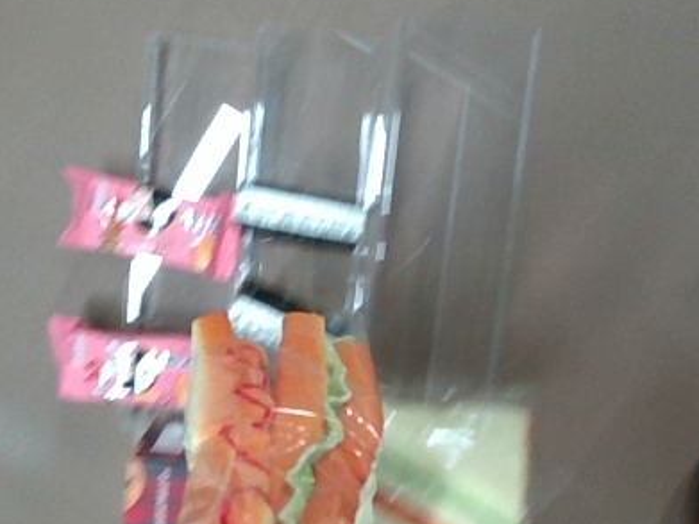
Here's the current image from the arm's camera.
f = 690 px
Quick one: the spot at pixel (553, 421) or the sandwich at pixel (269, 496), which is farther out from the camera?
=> The spot at pixel (553, 421)
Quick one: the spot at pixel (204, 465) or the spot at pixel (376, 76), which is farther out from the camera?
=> The spot at pixel (376, 76)
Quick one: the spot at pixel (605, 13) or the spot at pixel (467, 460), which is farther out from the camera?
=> The spot at pixel (605, 13)
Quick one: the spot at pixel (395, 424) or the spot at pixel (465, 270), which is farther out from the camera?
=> The spot at pixel (465, 270)
